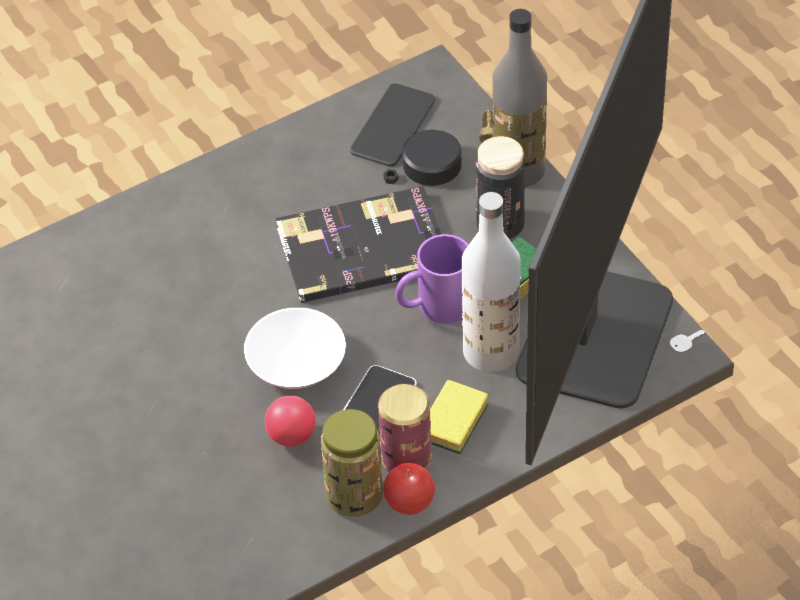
[INFO] camera depth of the ball seen at (290, 421): 3.26 m
[INFO] depth to the bolt seen at (486, 126): 3.64 m
[INFO] point (505, 328) depth value: 3.31 m
[INFO] the jar seen at (503, 180) distance from lens: 3.42 m
[INFO] 3D dist the book seen at (356, 243) to the ball seen at (290, 421): 0.35 m
